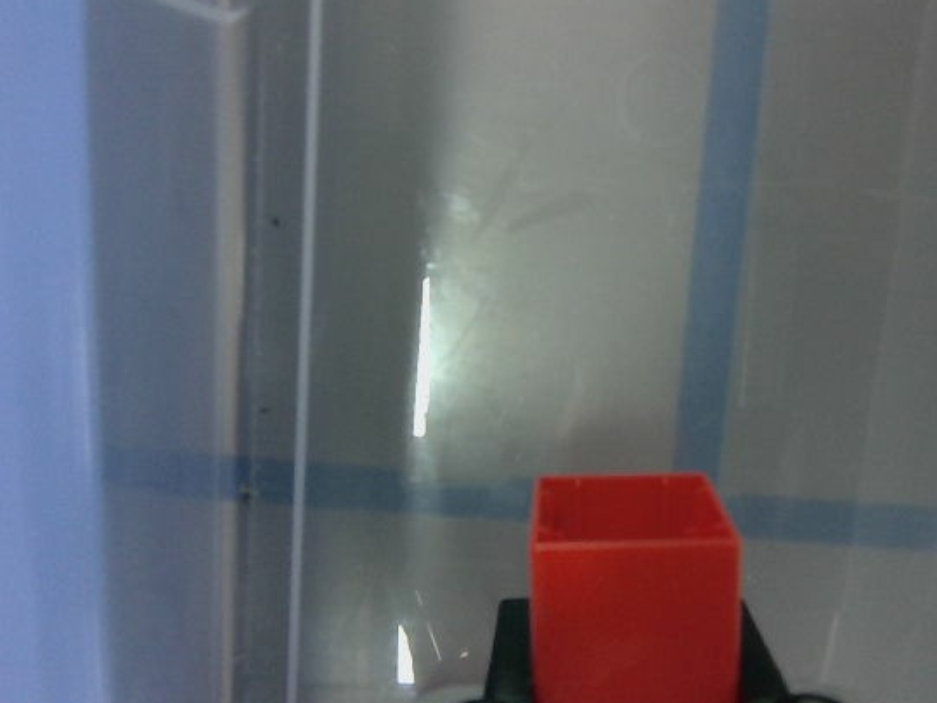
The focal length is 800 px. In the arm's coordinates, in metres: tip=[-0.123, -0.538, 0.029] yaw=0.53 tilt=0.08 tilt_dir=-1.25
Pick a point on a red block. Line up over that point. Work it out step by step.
Red block: pixel (634, 615)
Where the gripper would land: (621, 645)
Offset right in the image ≈ 0.001 m
Offset up in the image ≈ 0.023 m
Image right, in the arm's axes = (cos(yaw), sin(yaw)) = (cos(0.53), sin(0.53)) = (0.863, 0.506)
Image up, in the arm's axes = (-sin(yaw), cos(yaw)) = (-0.506, 0.863)
Move = offset right × image right + offset up × image up = 0.001 × (0.863, 0.506) + 0.023 × (-0.506, 0.863) = (-0.011, 0.020) m
Target = tip + move = (-0.123, -0.538) + (-0.011, 0.020) = (-0.134, -0.518) m
Distance to move = √((-0.011)² + 0.020²) = 0.023 m
Lined up to begin with (within 0.02 m)? 0.023 ≥ 0.02, so no
